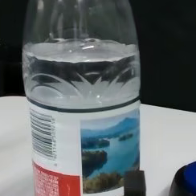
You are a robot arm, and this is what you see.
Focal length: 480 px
Check if point <156, 83> is closer to camera than point <106, 124>. Return a boolean.
=> False
Do you think point <2, 170> or point <96, 80> is closer to the camera?
=> The nearer one is point <96, 80>.
Let me know the depth of the bottle at <83, 152>. Measure in m.
=> 0.248 metres or so.
